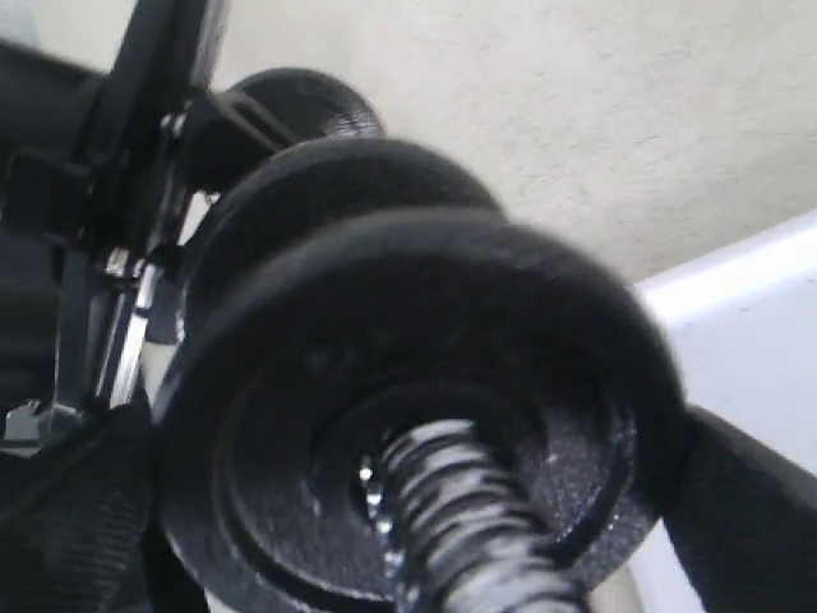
**distance left right from fingers to the black plate at 396,307? I need it in m. Tell me briefly.**
From here, 0.001 m left.

